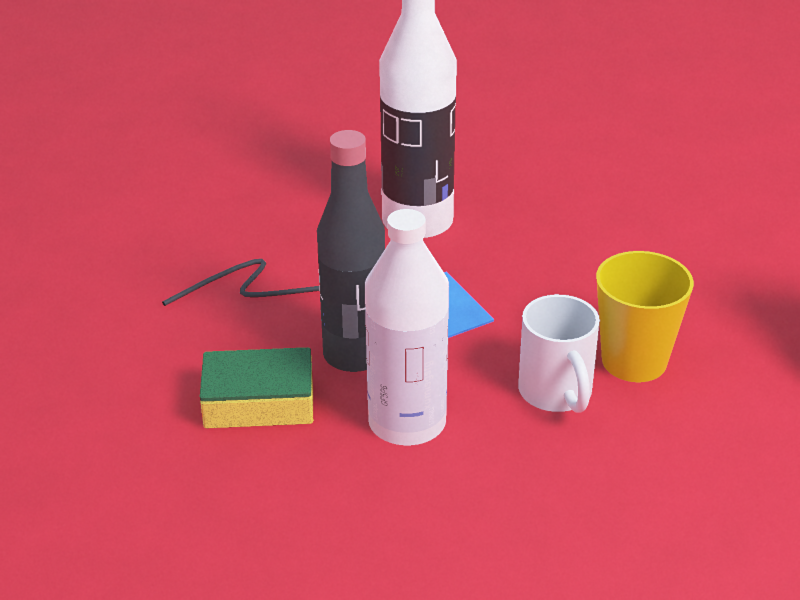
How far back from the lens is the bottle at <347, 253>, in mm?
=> 1192 millimetres
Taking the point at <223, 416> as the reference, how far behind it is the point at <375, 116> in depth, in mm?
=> 438 millimetres
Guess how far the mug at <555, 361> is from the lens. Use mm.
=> 1194 millimetres
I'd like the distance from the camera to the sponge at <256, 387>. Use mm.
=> 1200 millimetres
